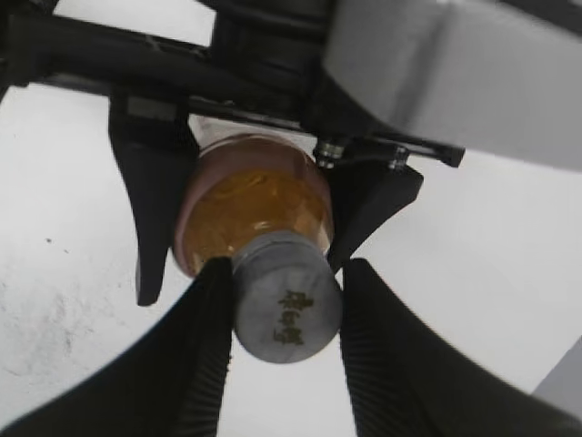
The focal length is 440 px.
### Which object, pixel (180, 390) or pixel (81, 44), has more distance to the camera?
pixel (81, 44)

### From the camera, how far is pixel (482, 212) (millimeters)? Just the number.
387

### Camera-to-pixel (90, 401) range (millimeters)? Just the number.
63

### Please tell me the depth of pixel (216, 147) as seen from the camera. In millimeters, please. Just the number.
153

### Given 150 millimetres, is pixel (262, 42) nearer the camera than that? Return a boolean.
True

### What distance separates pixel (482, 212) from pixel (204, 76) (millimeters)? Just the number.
330

